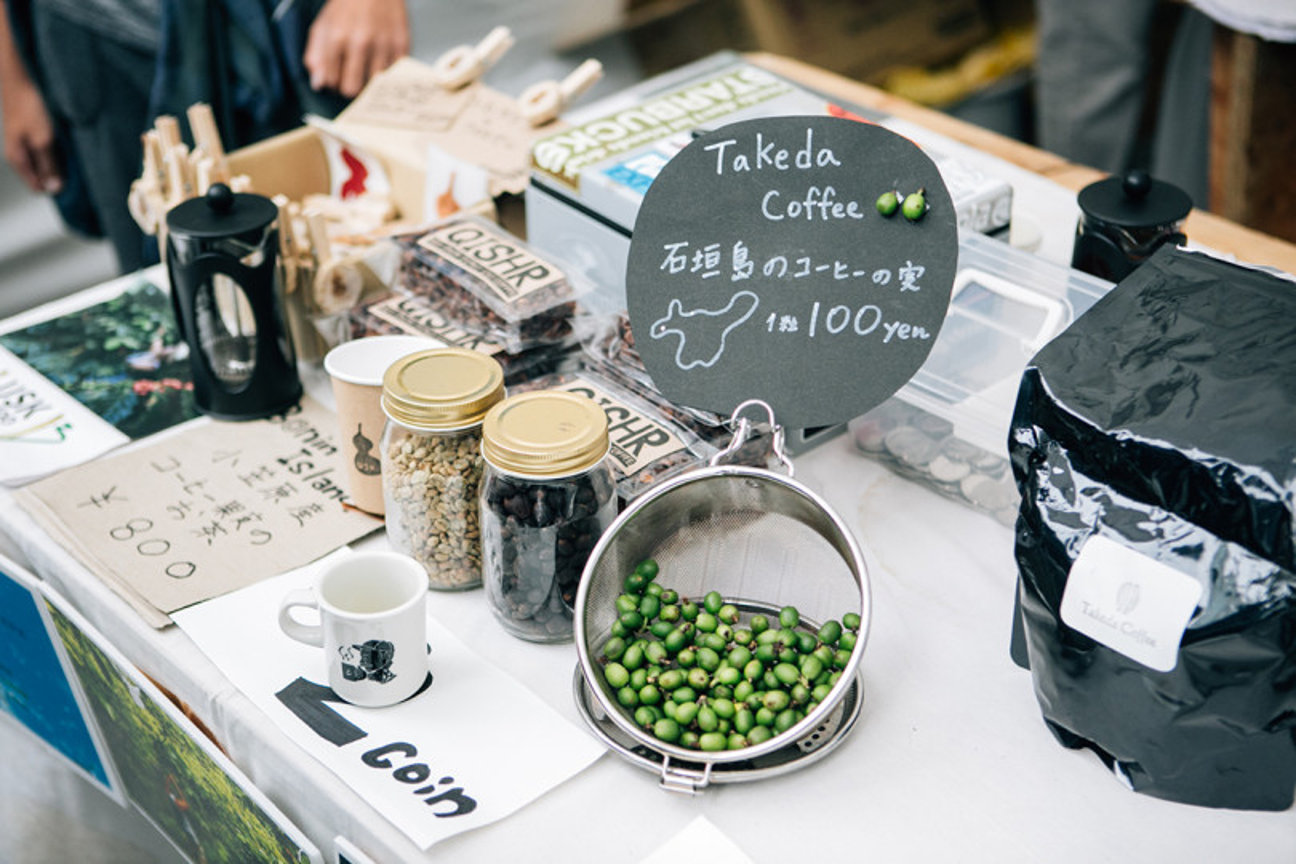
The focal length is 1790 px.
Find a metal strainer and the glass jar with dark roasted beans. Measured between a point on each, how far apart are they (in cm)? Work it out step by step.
Metal strainer: pixel (738, 564), depth ≈ 104.1 cm
Glass jar with dark roasted beans: pixel (541, 506), depth ≈ 98.6 cm
Gap across the image ≈ 11.7 cm
Depth gap = 104.1 − 98.6 = 5.5 cm
Total distance = √(gap across the image² + depth gap²) = √(11.7² + 5.5²) = 12.9 cm
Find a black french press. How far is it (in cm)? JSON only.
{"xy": [232, 304], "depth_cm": 120.6}
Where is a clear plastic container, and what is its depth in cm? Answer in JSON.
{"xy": [975, 376], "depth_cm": 113.3}
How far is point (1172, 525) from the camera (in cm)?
89.8
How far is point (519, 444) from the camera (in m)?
0.964
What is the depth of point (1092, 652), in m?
0.922
